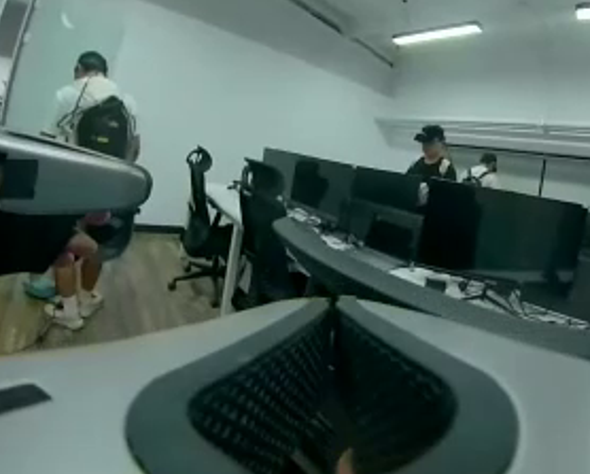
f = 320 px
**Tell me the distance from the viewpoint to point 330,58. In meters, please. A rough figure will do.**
4.4 m

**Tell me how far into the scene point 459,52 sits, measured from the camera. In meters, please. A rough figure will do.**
4.0 m

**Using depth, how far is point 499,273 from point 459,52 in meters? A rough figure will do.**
4.4 m

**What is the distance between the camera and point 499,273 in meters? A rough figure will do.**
1.2 m

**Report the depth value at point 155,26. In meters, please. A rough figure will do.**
3.0 m

